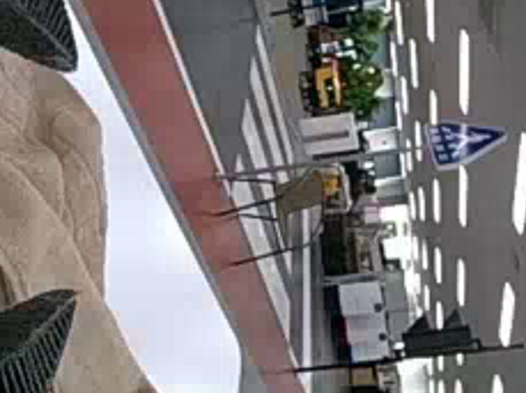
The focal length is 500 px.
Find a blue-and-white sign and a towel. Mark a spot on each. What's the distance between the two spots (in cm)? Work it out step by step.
Blue-and-white sign: pixel (460, 141), depth ≈ 328.5 cm
Towel: pixel (17, 166), depth ≈ 34.5 cm
Offset across the image ≈ 147.6 cm
Depth offset = 328.5 − 34.5 = 294.0 cm
Straight-line distance = √(offset across the image² + depth offset²) = √(147.6² + 294.0²) = 329.0 cm
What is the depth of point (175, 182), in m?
2.887
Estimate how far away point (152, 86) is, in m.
2.745
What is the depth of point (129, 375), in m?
0.461
